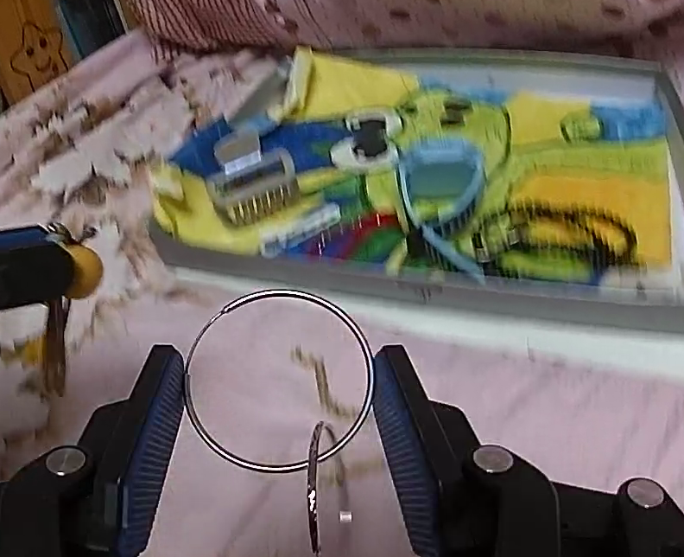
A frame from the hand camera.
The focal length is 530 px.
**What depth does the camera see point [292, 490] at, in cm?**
roughly 22.9 cm

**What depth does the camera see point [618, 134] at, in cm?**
roughly 36.4 cm

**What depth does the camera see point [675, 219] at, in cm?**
roughly 29.7 cm

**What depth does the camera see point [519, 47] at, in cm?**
roughly 44.5 cm

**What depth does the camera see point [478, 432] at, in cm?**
roughly 23.5 cm

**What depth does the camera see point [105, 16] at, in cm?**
roughly 147.9 cm

